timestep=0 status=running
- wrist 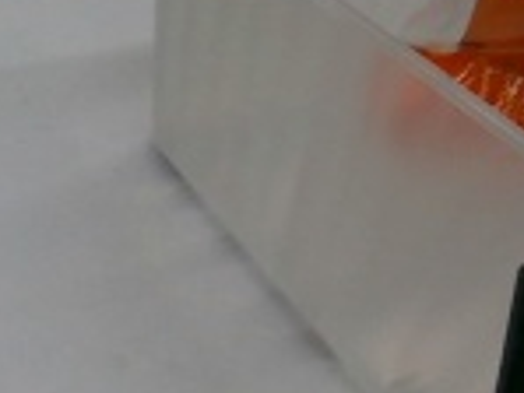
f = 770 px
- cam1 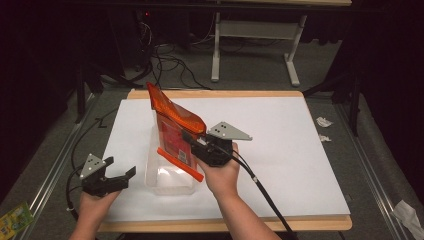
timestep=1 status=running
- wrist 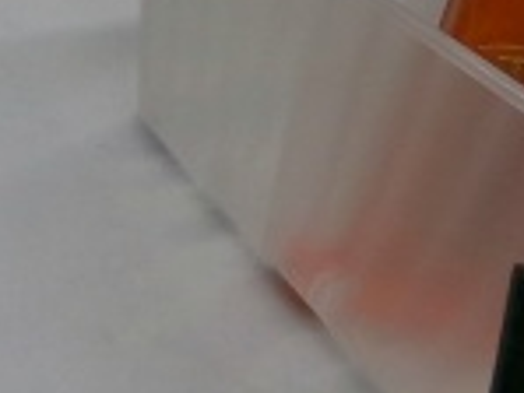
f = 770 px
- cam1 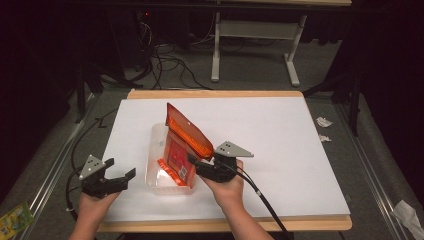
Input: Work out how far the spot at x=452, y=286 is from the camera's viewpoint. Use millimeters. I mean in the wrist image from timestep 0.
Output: ~164 mm
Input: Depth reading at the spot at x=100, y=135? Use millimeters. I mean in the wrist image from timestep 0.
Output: ~268 mm
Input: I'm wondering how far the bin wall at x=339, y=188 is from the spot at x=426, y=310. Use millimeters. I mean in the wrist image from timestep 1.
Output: ~34 mm
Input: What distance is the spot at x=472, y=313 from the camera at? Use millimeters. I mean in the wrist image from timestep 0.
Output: ~162 mm
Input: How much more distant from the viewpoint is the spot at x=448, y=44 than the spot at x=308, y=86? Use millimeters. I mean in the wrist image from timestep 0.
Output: ~131 mm
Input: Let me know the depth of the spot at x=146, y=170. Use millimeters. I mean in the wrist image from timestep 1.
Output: ~248 mm
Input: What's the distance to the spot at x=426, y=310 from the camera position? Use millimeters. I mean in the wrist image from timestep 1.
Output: ~173 mm
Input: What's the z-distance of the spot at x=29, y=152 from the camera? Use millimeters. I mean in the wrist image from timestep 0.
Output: ~252 mm
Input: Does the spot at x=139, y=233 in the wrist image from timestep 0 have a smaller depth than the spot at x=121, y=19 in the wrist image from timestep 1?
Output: Yes
